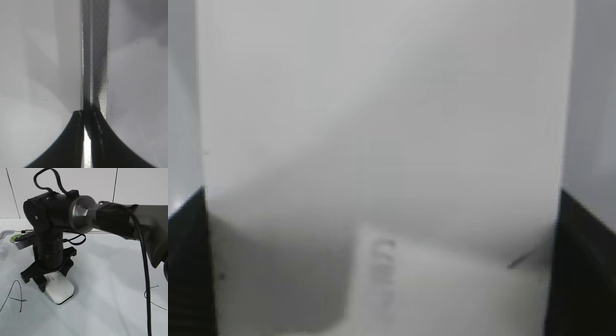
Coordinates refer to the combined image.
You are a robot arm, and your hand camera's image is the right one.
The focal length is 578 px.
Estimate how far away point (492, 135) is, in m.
0.094
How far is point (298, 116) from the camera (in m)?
0.094
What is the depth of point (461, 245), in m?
0.098
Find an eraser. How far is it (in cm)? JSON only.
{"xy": [382, 94], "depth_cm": 9.3}
